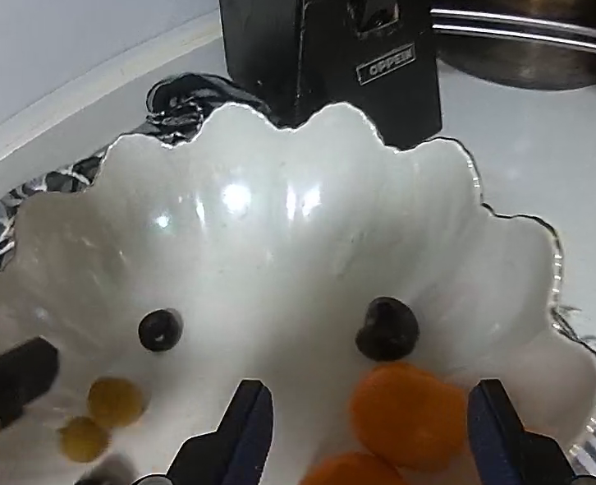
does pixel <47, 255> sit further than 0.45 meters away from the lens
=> No
